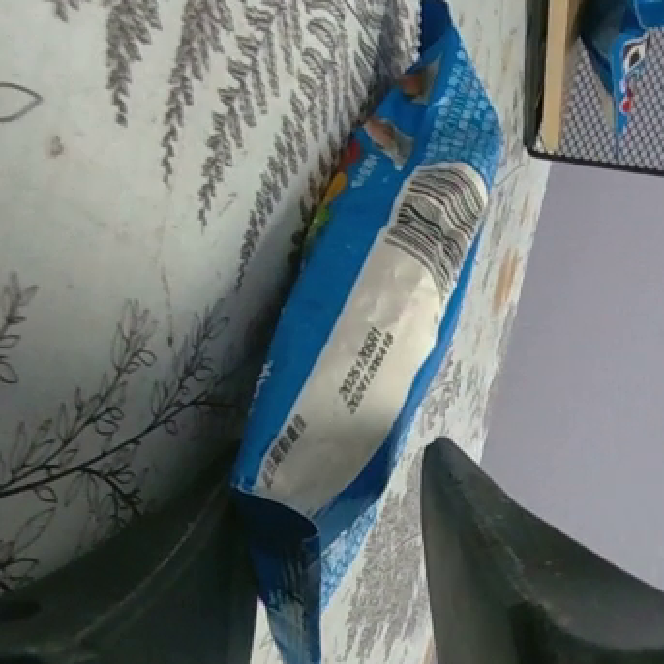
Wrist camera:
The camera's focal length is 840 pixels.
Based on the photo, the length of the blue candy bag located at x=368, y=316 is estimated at 4.3 inches.
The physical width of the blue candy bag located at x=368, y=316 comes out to 1.1 inches.
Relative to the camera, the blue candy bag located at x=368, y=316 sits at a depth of 5.2 inches.
